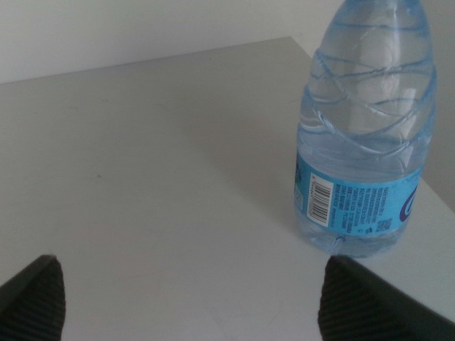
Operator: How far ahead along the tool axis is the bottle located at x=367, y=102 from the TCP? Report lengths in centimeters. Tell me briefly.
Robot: Approximately 10.2 cm.
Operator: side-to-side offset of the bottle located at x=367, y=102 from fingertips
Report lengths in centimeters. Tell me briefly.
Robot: 8.6 cm right, approximately.
